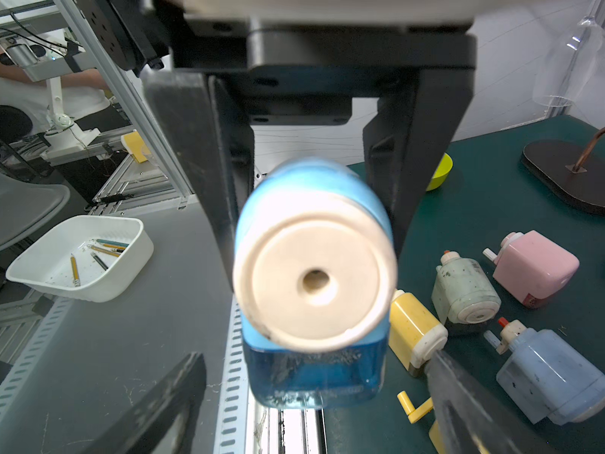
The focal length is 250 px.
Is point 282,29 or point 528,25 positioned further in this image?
point 528,25

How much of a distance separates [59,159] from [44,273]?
0.644 metres

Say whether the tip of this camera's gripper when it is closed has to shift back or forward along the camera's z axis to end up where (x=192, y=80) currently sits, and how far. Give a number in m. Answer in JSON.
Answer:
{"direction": "back", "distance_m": 0.020}

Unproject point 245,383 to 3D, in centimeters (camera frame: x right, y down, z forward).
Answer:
(-7.8, 20.1, 35.9)

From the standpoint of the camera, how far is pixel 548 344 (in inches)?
10.01

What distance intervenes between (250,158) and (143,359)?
16.72 inches

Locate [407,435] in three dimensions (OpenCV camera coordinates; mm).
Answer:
(121, 224, 293)

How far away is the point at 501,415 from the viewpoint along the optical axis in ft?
0.215

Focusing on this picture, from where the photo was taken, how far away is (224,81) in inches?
3.38

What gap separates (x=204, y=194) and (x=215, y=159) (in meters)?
0.013

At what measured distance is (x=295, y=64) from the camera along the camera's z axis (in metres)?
0.073

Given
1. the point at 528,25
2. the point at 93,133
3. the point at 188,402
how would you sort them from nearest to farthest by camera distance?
1. the point at 188,402
2. the point at 528,25
3. the point at 93,133

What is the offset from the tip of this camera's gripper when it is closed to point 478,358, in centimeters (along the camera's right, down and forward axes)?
(22.7, 11.3, 23.2)

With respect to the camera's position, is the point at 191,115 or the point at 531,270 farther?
the point at 531,270

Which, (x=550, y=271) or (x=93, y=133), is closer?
(x=550, y=271)

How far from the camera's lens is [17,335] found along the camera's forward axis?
19.17 inches

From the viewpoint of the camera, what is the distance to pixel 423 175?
9.2 centimetres

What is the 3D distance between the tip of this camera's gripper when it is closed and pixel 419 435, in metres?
0.291

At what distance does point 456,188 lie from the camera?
1.788 ft

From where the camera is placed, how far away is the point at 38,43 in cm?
56.4

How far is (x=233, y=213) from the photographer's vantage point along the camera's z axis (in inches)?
3.77

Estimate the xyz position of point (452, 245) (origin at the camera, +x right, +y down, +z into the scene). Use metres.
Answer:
(0.271, 0.031, 0.449)

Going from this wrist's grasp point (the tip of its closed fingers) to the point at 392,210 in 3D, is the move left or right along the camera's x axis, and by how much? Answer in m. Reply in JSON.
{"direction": "right", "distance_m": 0.030}

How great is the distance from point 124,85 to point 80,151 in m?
0.641

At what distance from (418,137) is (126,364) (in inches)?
19.80

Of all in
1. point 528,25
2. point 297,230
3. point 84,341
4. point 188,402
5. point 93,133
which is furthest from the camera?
point 93,133

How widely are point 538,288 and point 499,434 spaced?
386 millimetres
